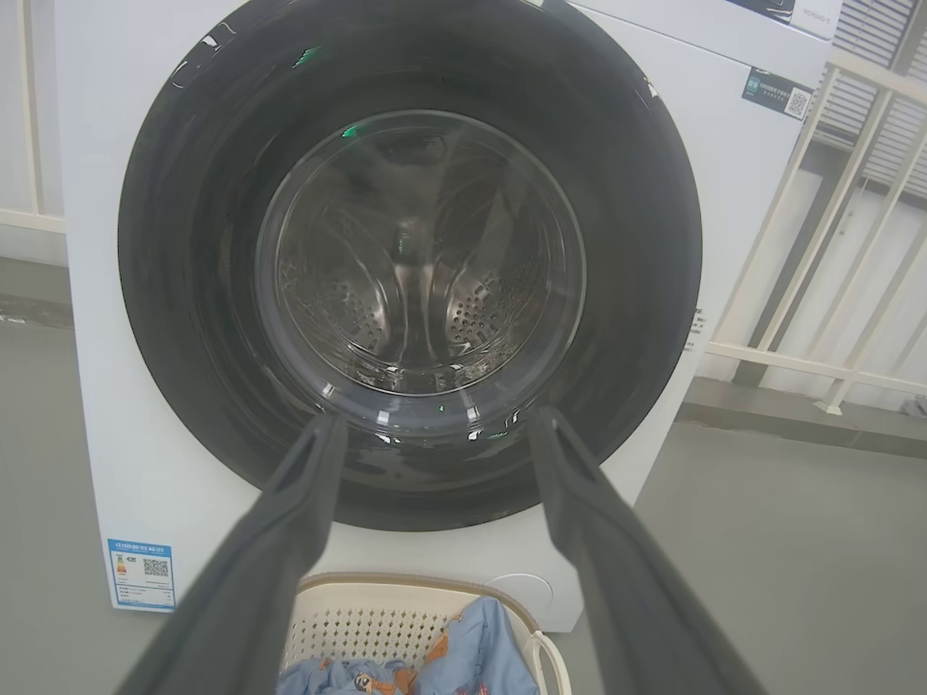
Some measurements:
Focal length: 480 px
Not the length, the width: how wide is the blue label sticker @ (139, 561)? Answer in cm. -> ~7.0 cm.
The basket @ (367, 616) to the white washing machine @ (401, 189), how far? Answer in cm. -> ~46.8 cm.
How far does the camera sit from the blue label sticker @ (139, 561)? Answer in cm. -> ~52.5 cm.
